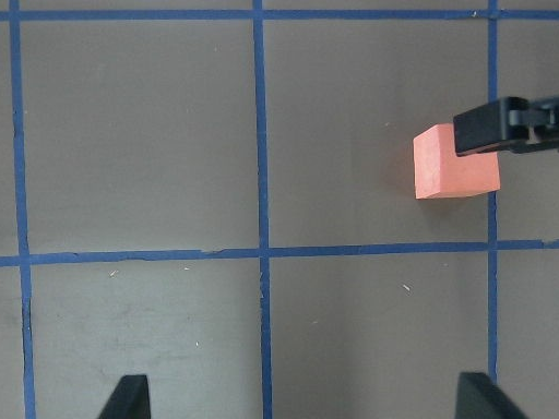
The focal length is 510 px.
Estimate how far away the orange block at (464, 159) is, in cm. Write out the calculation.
Physical size ~ 7.8 cm
Opposite edges: (414, 161), (497, 158)
Size in pixels = sqrt((497 - 414)**2 + (161 - 158)**2) = 83 px
Distance from the camera = focal length * physical size / size in pixels = 510 * 7.8 / 83 = 47.9 cm
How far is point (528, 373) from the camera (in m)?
0.542
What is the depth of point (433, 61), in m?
0.523
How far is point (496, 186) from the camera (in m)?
0.469
